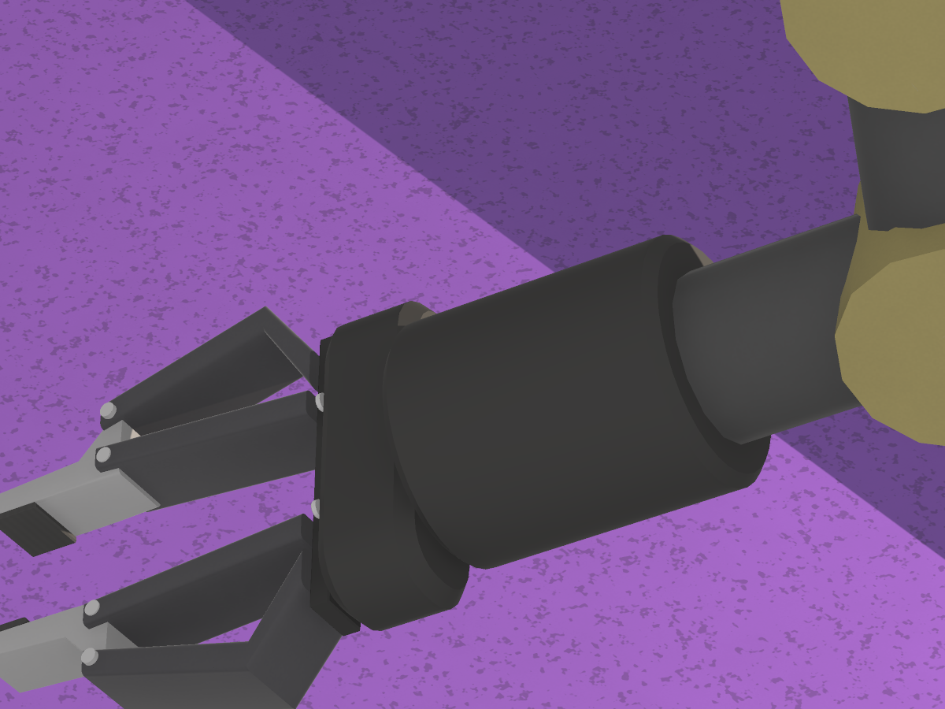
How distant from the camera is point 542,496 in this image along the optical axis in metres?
1.052

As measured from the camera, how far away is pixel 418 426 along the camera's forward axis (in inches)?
41.64

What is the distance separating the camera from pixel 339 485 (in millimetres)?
1079

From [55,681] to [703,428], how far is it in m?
0.208

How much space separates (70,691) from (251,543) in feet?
1.706

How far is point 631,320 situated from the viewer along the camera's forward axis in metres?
1.034

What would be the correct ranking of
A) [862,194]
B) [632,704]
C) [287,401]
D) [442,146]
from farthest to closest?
1. [442,146]
2. [632,704]
3. [287,401]
4. [862,194]

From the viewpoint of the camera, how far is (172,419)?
3.777 feet

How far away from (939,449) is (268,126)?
0.365 metres

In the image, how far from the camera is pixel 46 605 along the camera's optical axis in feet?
5.366

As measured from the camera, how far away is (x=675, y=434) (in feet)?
3.389

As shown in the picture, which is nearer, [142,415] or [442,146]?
[142,415]

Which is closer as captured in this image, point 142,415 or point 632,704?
point 142,415

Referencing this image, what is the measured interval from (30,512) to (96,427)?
1.895 feet

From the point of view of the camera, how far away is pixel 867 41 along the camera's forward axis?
3.153ft

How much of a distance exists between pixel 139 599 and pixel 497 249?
2.443 ft

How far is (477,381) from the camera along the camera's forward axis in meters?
1.052

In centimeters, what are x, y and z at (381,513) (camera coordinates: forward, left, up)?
(106.6, 2.3, -4.0)

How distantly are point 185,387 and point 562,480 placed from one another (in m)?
0.141

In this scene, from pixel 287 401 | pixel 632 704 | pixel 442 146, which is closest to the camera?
pixel 287 401

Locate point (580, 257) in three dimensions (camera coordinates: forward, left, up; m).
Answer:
(1.828, -0.047, 0.042)

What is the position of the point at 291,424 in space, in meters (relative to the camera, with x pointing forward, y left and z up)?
(1.112, 0.048, -0.018)
